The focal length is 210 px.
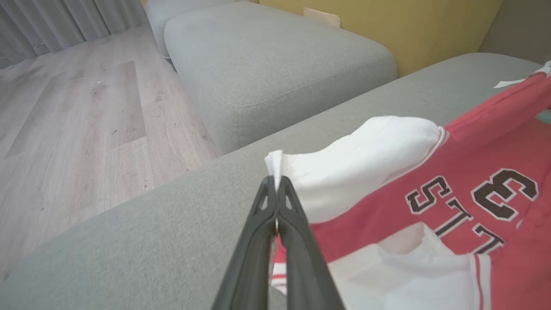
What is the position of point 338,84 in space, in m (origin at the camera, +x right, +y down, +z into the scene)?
(0.162, -0.207, 0.540)

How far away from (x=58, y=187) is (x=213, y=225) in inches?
39.74

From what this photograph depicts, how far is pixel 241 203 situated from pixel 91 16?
11.702 feet

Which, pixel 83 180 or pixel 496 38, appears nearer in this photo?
pixel 496 38

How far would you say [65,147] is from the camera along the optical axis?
39.51 inches

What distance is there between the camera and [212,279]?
0.19 meters

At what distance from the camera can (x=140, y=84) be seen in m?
1.41

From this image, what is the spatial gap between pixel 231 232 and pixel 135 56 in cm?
225.4

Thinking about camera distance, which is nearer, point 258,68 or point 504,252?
point 504,252

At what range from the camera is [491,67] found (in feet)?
1.40

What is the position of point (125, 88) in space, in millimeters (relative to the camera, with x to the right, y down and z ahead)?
(-1014, -518, 1397)

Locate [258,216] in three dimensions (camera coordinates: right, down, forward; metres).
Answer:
(-0.006, 0.019, 0.078)

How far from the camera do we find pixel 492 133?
0.702 feet

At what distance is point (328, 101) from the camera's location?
0.54 m

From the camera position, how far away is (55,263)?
0.769 ft

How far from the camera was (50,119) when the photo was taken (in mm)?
1217

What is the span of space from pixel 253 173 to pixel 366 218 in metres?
0.15

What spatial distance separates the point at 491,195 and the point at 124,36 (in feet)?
11.04

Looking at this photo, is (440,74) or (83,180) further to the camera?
(83,180)

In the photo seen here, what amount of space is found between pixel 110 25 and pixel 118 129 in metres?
2.52

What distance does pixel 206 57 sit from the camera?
0.66 meters

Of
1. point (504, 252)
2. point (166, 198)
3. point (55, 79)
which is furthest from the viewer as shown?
point (55, 79)

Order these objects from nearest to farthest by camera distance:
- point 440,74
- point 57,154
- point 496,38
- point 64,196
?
point 440,74 < point 496,38 < point 64,196 < point 57,154
